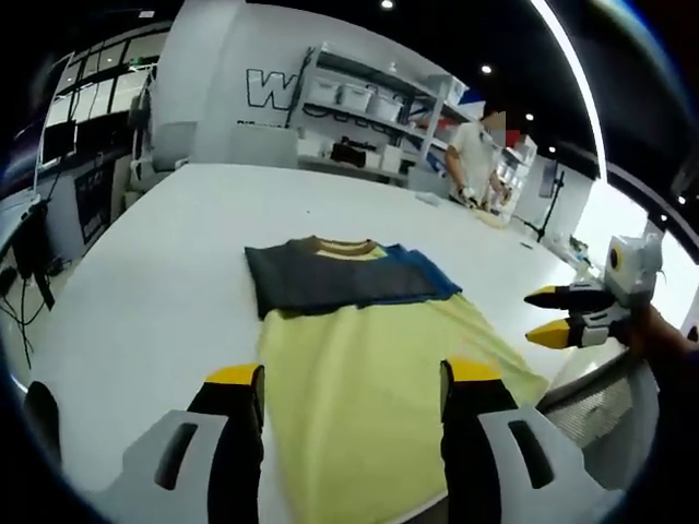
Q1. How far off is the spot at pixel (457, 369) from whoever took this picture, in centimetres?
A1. 9.1

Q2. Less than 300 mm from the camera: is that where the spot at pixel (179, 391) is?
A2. Yes.

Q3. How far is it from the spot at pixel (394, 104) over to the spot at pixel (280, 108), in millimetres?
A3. 1243

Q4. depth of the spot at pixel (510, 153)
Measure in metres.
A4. 3.241

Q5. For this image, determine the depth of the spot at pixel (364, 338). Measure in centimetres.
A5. 25.7

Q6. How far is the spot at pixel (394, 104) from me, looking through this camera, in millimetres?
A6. 1975

